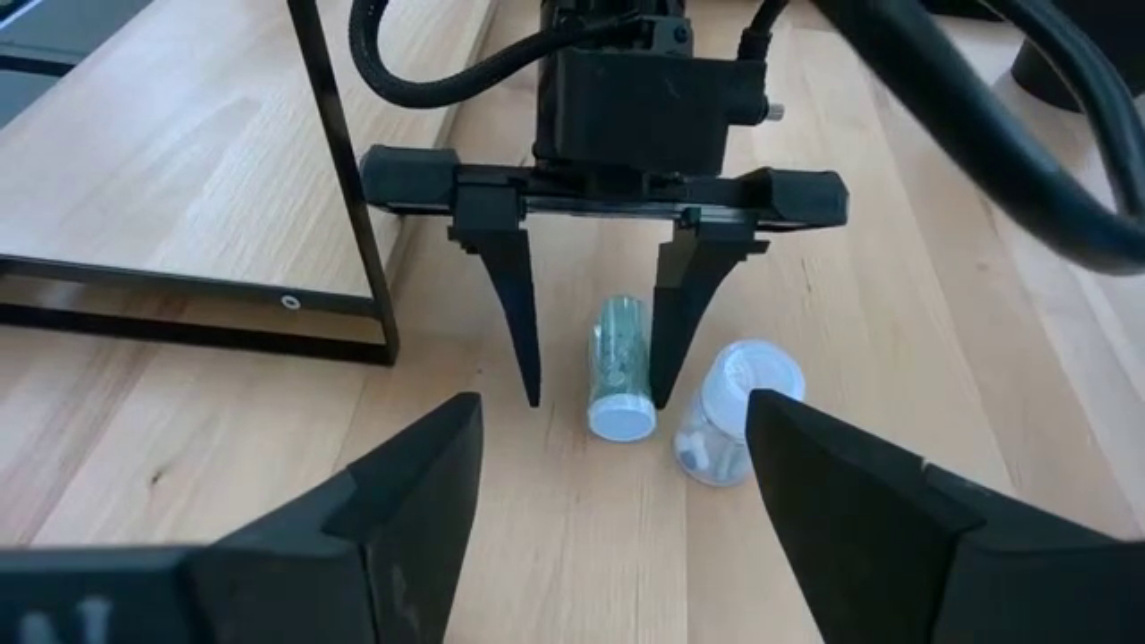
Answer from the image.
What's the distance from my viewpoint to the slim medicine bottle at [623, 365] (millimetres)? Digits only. 239
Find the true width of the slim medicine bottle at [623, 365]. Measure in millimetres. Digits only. 24
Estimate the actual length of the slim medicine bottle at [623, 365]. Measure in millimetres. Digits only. 67
